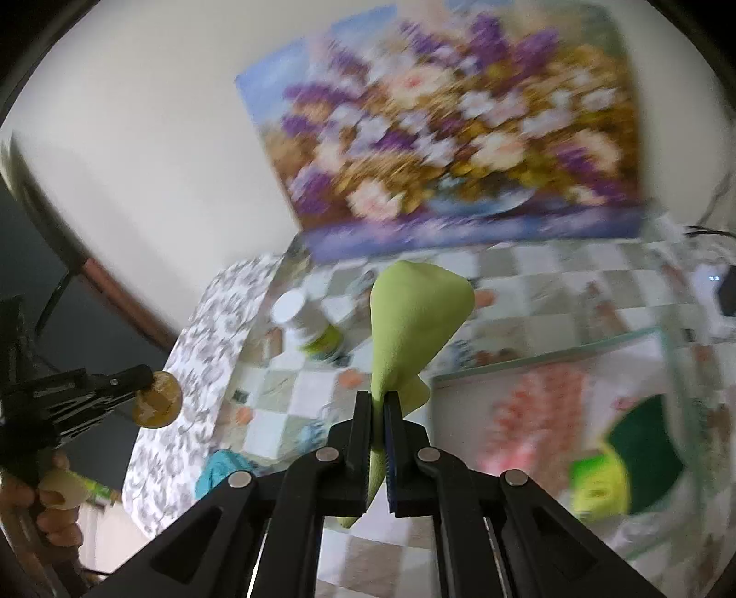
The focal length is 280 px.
Depth reading at the spot at (152, 221)? Use a full sentence. -> The range from the camera to the spot at (152, 221) is 25.2 inches.
Can you tell if the spot at (220, 233) is closer to the camera than the spot at (566, 341)? -> No.
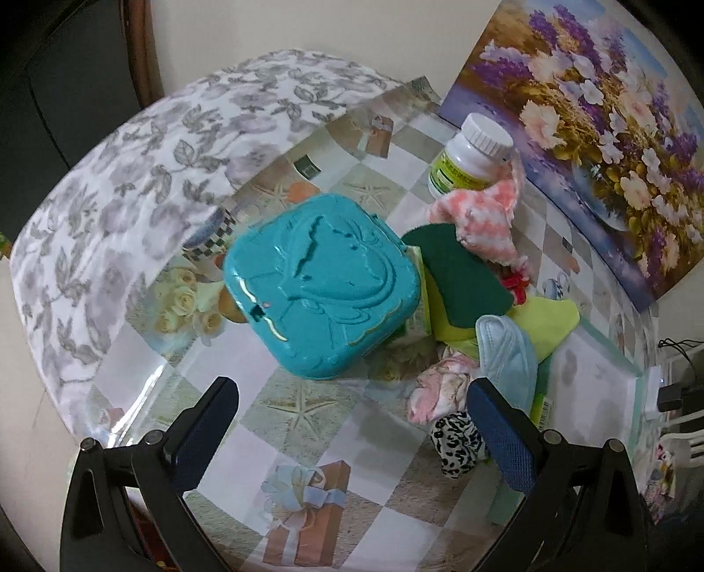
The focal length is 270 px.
Depth reading at the spot at (485, 330)? Use a full sentence. -> The range from the camera to the spot at (485, 330) is 6.3 inches.
Can you tell if the spot at (193, 222) is closer to the camera than the spot at (520, 347)? -> No.
